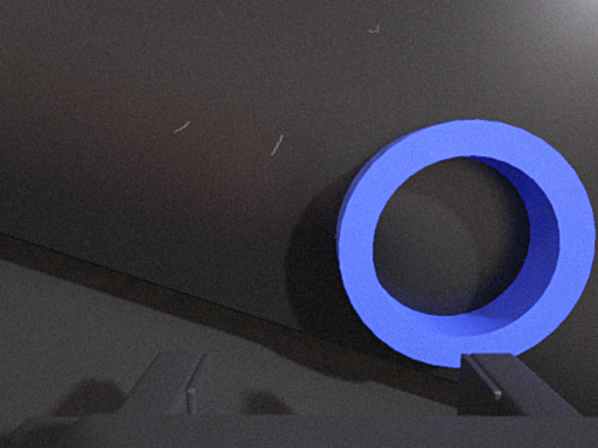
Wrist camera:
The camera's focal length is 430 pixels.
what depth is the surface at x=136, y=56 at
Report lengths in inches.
I'd estimate 7.5 inches.
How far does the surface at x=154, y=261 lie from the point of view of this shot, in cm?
20.5 centimetres from the camera.
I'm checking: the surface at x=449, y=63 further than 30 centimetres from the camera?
no
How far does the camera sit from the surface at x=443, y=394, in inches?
About 9.8 inches from the camera.
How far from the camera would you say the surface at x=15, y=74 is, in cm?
19.4 centimetres from the camera.
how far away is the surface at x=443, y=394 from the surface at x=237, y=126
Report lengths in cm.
19.1 centimetres
